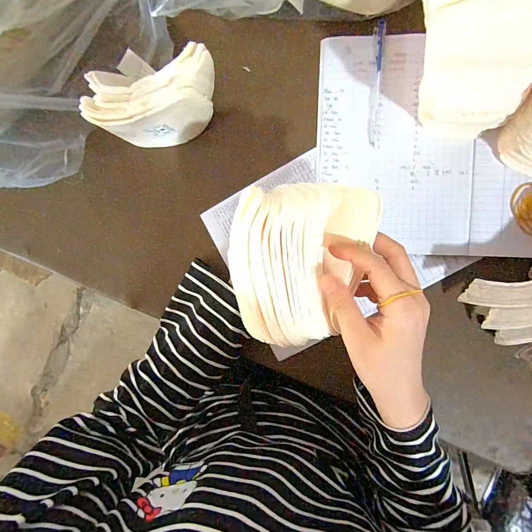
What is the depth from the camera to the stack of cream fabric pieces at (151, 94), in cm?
33.8
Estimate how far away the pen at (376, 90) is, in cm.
35.9
